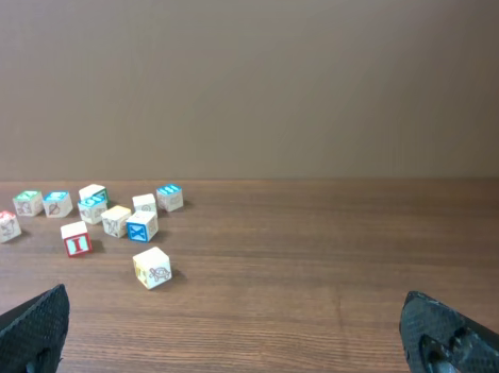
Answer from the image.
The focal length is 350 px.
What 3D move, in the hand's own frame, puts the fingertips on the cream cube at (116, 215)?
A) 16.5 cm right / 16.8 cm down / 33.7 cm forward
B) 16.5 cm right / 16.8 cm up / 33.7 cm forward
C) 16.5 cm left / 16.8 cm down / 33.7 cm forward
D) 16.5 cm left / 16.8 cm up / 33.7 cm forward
C)
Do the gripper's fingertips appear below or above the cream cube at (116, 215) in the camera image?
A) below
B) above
A)
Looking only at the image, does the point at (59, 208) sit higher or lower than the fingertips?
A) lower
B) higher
B)
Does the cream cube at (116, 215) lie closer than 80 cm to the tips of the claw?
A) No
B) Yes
B)
